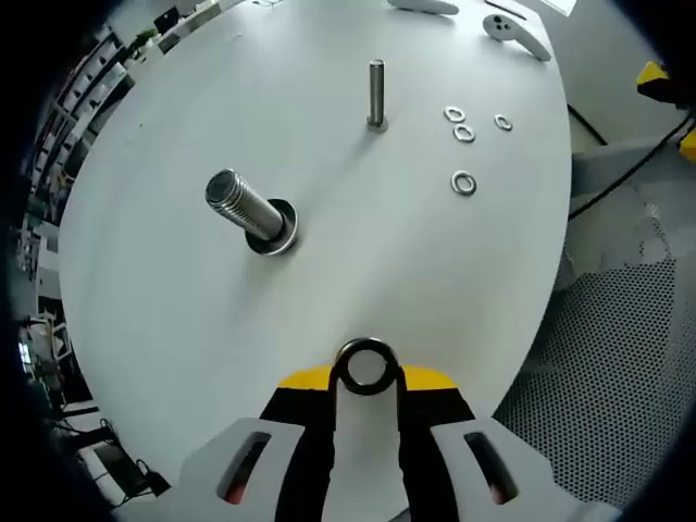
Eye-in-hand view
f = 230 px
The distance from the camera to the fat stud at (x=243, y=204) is 8.8 cm.
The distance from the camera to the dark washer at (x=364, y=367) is 13.1 cm.
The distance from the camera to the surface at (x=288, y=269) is 14.3 cm.
